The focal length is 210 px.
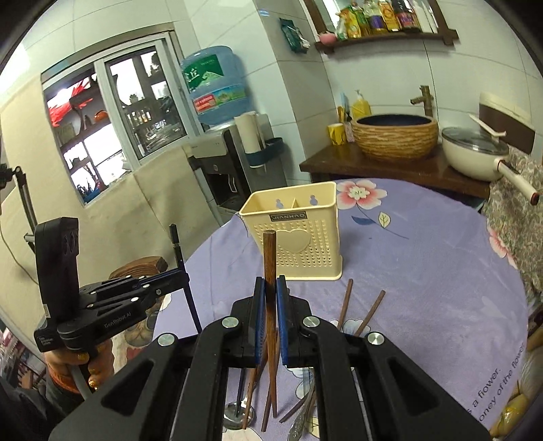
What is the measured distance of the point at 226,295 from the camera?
1.278 ft

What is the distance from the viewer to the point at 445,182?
1.564 ft

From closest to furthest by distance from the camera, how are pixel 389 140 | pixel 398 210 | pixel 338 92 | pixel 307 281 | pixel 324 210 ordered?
1. pixel 324 210
2. pixel 307 281
3. pixel 398 210
4. pixel 389 140
5. pixel 338 92

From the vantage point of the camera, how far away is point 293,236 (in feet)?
1.012

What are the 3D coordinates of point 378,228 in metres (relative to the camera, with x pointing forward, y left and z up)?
(0.410, -0.231, -0.001)

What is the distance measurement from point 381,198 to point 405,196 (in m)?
0.068

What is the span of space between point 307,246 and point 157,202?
91.4cm

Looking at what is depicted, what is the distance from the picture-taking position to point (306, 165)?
873 millimetres

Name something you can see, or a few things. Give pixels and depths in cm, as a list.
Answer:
- brown chopstick (270, 262): 12.0 cm

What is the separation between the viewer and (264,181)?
0.994m

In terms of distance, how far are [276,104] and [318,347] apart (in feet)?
3.224

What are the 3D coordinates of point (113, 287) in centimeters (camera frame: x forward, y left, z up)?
(16.7, 16.6, -6.2)

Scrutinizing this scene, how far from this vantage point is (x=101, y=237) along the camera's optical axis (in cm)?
75.8

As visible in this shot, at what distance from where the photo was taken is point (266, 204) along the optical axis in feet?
1.192

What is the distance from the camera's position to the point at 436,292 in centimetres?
24.0

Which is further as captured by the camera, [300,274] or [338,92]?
[338,92]

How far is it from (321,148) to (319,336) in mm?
1058

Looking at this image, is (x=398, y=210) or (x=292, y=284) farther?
(x=398, y=210)
